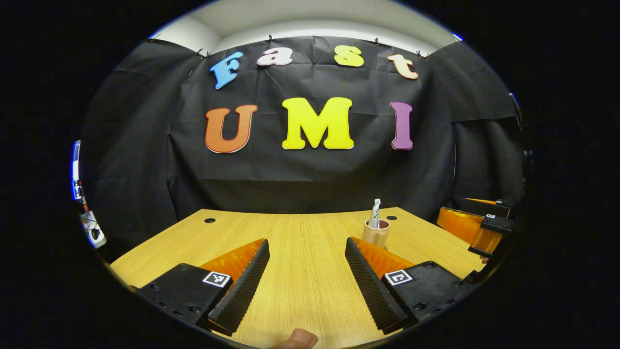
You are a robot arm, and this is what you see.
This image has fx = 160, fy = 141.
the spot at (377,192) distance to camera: 52 cm
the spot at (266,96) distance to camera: 48 cm
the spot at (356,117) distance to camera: 49 cm
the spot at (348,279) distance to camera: 20 cm
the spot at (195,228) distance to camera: 32 cm
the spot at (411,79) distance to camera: 46 cm
